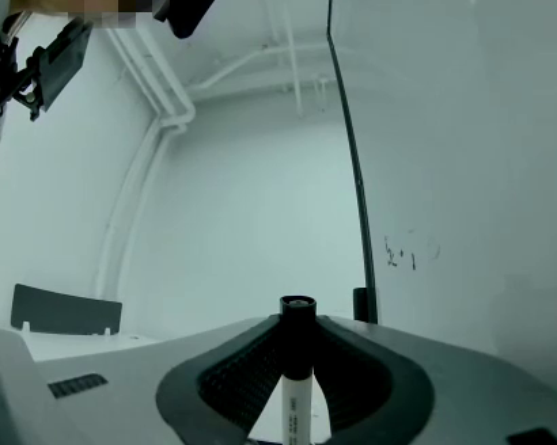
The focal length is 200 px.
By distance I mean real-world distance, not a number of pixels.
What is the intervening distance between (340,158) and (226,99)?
166.8 cm

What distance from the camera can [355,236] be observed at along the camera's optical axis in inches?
58.80

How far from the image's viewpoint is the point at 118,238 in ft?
5.161

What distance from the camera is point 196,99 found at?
2.206m

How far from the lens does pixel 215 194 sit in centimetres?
185.0

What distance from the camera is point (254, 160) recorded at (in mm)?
1896

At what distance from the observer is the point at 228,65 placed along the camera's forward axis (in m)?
1.716

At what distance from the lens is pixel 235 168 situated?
1906 mm

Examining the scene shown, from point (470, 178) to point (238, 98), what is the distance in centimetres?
274.4

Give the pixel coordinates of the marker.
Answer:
[294, 407]

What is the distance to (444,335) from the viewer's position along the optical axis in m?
0.076

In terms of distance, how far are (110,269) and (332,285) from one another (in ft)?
5.871

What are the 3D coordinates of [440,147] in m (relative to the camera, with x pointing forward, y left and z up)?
(0.080, -0.080, 0.037)

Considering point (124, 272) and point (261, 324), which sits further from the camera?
point (124, 272)

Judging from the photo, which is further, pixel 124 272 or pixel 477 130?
pixel 124 272

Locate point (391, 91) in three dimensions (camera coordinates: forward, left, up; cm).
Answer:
(12.5, -8.5, 9.9)

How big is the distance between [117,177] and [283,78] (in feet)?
6.268
